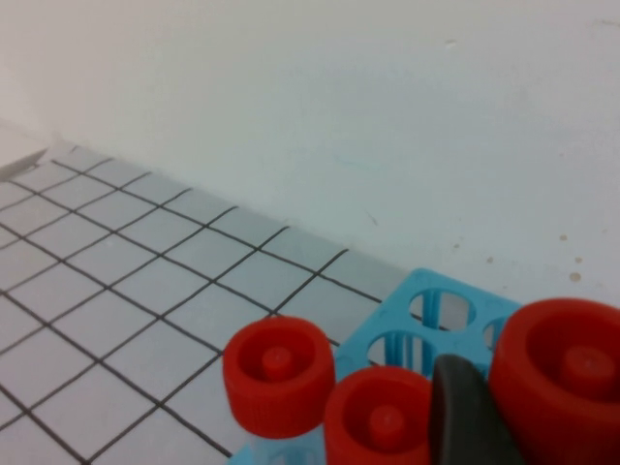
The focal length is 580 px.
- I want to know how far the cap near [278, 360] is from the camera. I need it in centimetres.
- 15.3 cm
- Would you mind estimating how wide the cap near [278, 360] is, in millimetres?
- 28 mm
